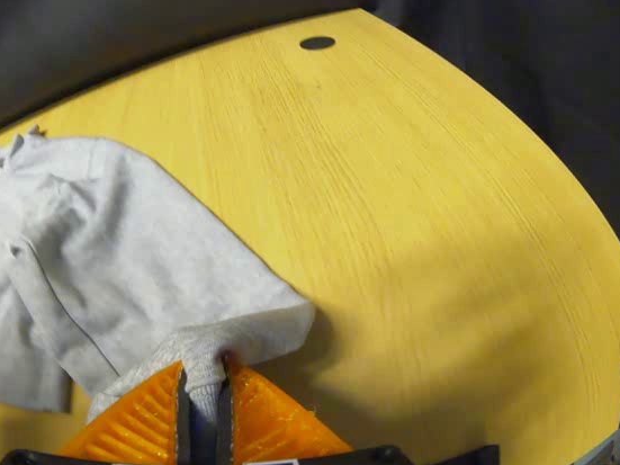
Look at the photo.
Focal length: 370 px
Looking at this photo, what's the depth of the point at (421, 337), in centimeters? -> 22.3 cm
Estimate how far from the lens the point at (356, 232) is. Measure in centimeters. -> 27.9 cm
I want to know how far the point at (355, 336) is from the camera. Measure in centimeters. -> 22.9 cm
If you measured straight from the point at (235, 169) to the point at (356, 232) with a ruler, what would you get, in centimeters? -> 14.1 cm
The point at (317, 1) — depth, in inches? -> 21.3 in
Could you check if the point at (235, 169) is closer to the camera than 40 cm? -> yes
